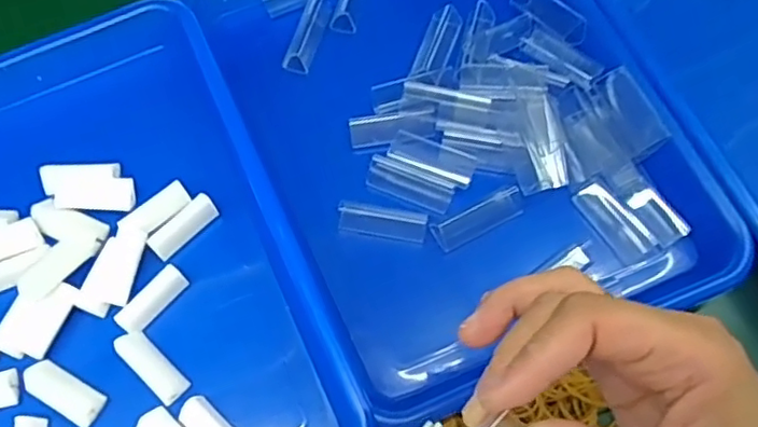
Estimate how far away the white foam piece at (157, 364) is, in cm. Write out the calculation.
Edges: (123, 334), (180, 397)
Actual size: about 4.8 cm
Apparent size = sqrt((180 - 123)^2 + (397 - 334)^2) = 85 px
Focal length: about 650 px
Depth = focal length * actual size / apparent size = 650 * 4.8 / 85 = 36.7 cm
